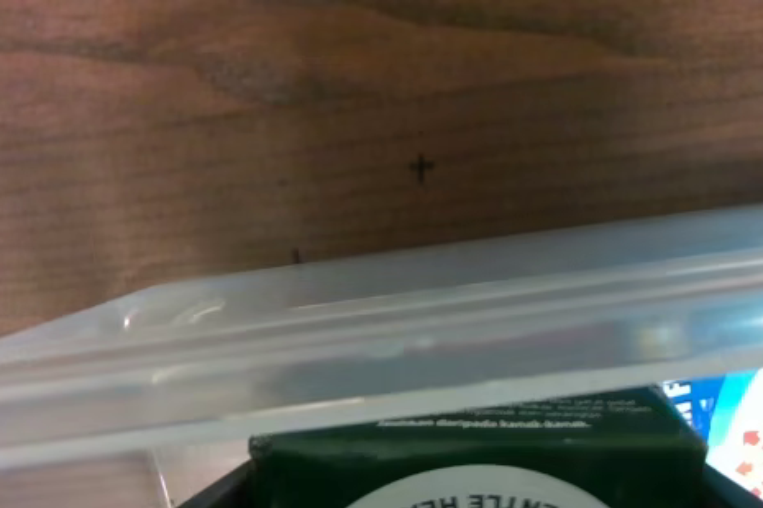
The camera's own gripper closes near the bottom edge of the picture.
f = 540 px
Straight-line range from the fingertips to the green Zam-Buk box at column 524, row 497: 1.0 inches.
